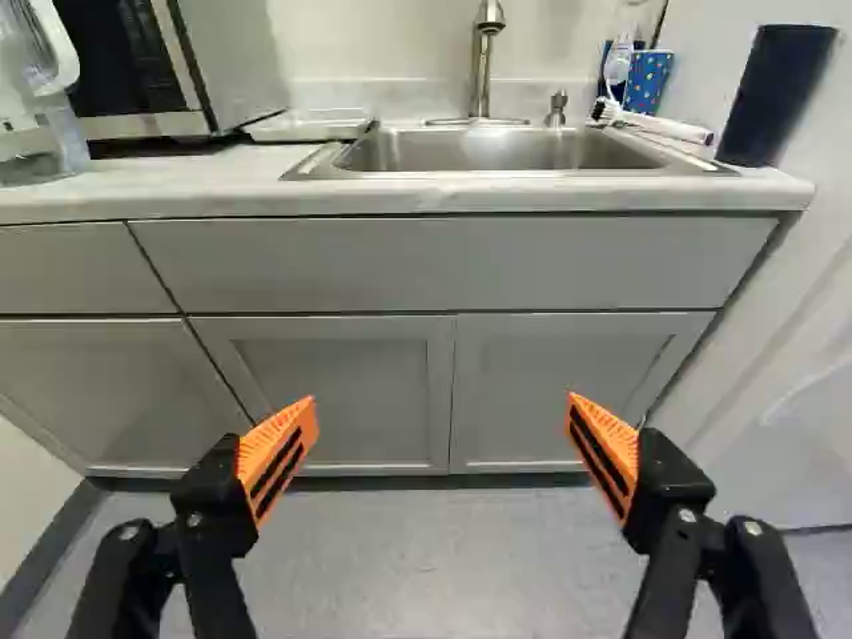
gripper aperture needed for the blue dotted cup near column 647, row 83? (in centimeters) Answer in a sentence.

The blue dotted cup near column 647, row 83 has a width of 7.7cm.

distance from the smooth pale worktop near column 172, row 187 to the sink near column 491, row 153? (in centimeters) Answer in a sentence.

The smooth pale worktop near column 172, row 187 and the sink near column 491, row 153 are 66.1cm apart.

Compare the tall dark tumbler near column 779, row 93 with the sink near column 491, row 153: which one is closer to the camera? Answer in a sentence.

Measured from the camera, the closer of the tall dark tumbler near column 779, row 93 and the sink near column 491, row 153 is the tall dark tumbler.

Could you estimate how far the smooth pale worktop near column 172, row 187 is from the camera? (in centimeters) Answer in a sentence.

Looking through the camera, the smooth pale worktop near column 172, row 187 is about 40.9cm away.

